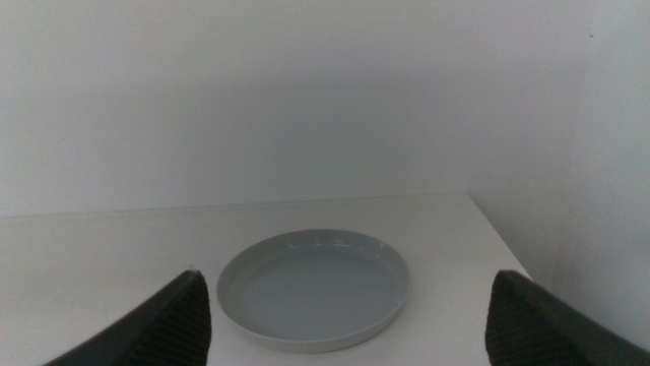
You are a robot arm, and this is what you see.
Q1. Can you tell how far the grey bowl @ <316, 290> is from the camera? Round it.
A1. about 45cm

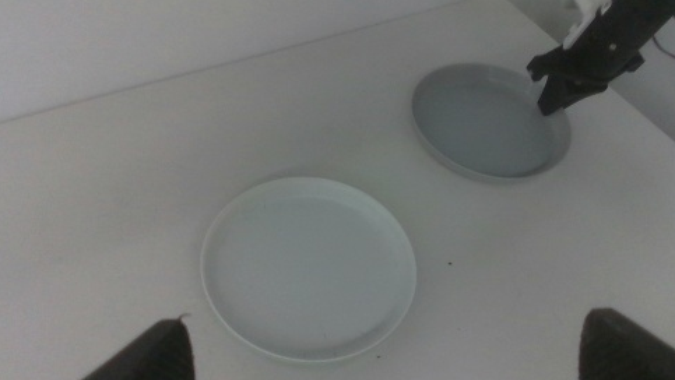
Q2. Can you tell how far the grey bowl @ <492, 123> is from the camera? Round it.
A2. about 75cm

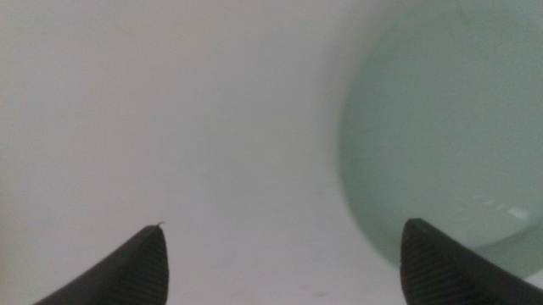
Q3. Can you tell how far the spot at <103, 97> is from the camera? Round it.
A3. about 21cm

